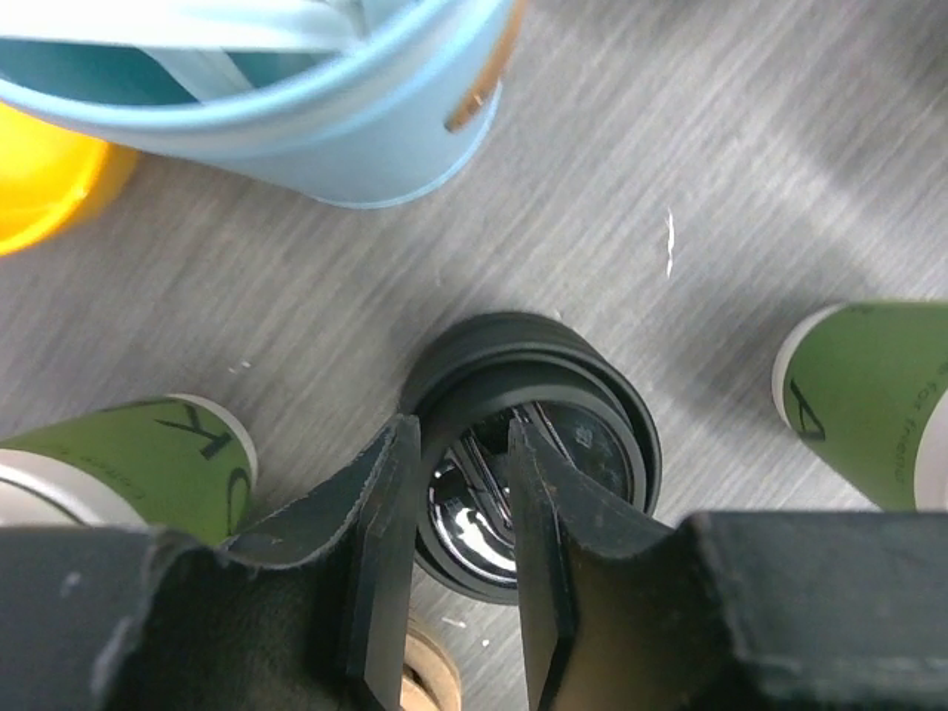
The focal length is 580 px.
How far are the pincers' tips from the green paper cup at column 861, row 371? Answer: approx 12.7 cm
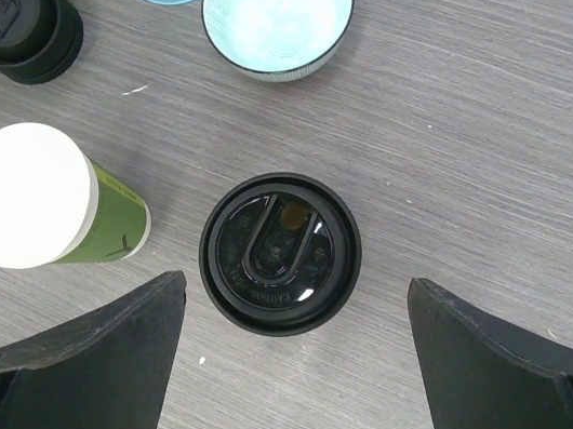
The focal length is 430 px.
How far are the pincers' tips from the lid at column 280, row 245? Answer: approx 7.0 cm
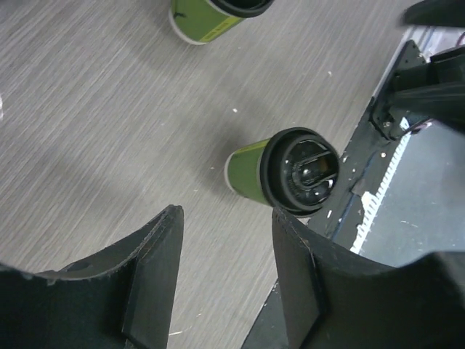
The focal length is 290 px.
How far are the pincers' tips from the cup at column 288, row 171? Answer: approx 12.0 cm
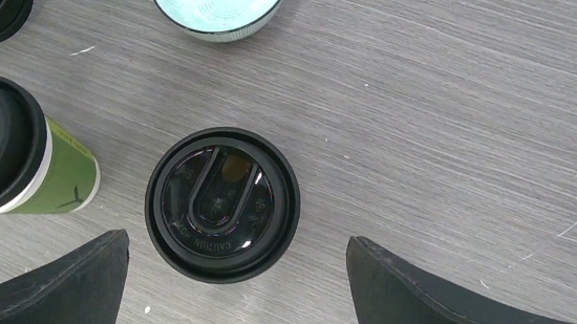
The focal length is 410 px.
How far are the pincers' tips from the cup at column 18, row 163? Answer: approx 16.4 cm
